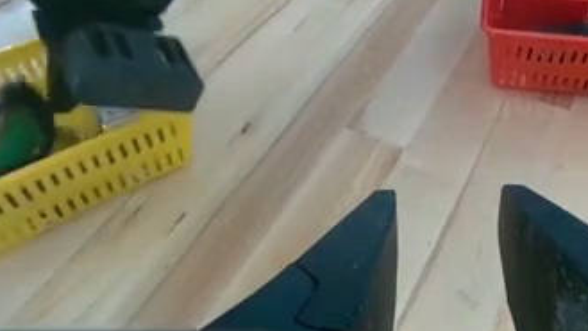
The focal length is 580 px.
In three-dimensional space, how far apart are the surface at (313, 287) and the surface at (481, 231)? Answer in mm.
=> 269
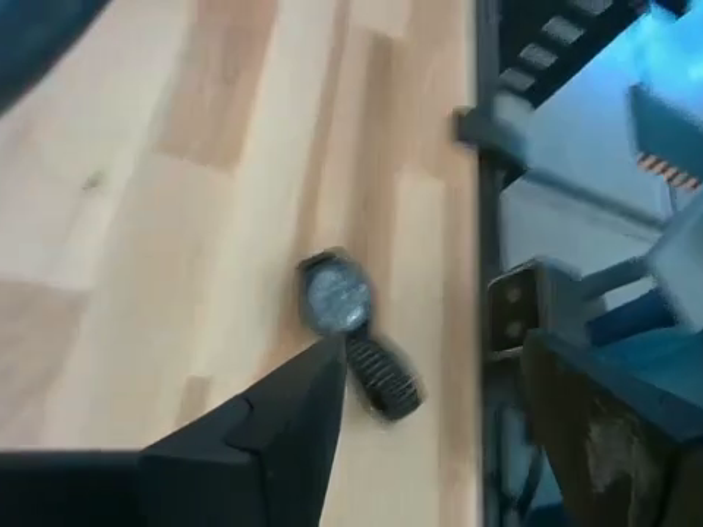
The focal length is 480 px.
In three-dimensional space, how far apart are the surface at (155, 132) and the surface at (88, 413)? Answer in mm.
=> 128
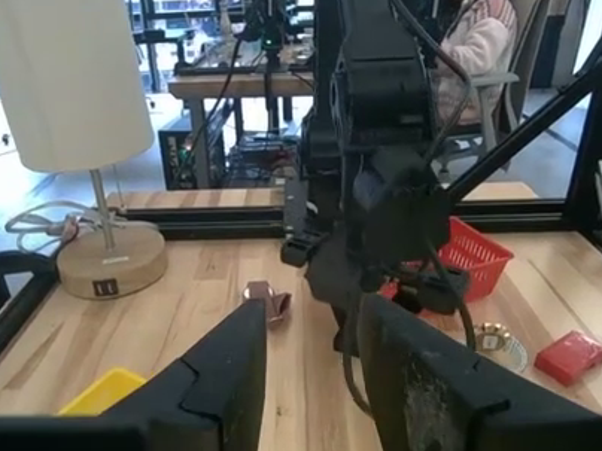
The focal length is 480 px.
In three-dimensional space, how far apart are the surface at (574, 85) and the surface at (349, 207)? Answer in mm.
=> 410
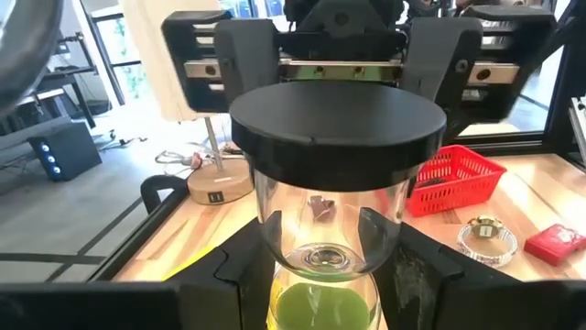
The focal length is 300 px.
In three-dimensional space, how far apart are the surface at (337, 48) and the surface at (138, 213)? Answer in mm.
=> 2504
